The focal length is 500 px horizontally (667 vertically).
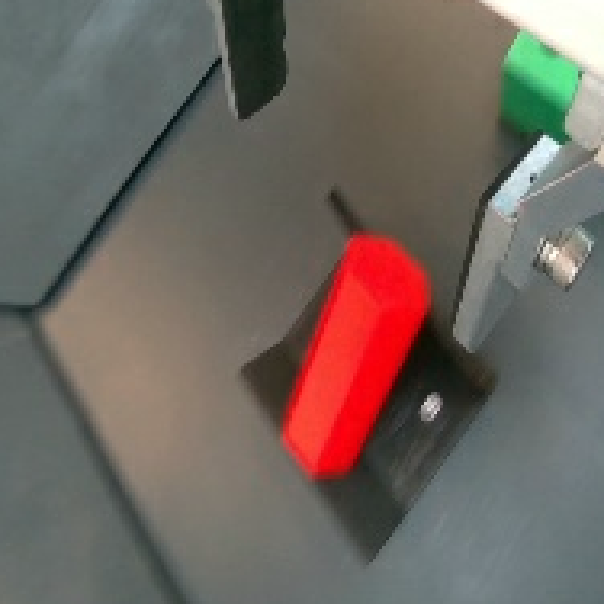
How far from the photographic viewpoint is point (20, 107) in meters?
0.387

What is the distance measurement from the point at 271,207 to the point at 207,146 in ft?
0.235

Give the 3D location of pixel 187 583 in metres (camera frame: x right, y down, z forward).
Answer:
(-0.079, 0.147, 0.356)

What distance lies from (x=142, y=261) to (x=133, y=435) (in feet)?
0.333

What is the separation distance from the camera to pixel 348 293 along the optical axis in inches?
9.87

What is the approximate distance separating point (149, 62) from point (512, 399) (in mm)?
326

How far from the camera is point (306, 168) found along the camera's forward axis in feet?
1.232

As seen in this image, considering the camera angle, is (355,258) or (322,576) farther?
(322,576)

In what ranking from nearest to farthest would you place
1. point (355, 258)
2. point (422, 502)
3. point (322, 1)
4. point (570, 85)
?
point (355, 258) → point (570, 85) → point (422, 502) → point (322, 1)

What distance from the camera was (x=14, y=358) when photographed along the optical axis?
409 millimetres

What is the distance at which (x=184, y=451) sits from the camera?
372 mm

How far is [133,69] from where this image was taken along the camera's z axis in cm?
39.5

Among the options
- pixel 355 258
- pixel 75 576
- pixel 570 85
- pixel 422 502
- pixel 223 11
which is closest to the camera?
pixel 223 11

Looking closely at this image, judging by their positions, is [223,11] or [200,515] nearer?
[223,11]

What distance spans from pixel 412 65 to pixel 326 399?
203 millimetres

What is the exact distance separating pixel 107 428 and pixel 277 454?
0.140 metres

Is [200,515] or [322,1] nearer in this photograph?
[200,515]

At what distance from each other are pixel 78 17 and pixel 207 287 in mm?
179

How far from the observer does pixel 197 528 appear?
1.179ft

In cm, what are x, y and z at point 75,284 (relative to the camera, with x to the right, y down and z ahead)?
(-18.7, -1.1, 42.5)

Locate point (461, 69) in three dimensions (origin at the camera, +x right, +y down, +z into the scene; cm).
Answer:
(11.4, -12.6, 35.0)

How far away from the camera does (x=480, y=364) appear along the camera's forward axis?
0.316 m

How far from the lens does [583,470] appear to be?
0.950ft
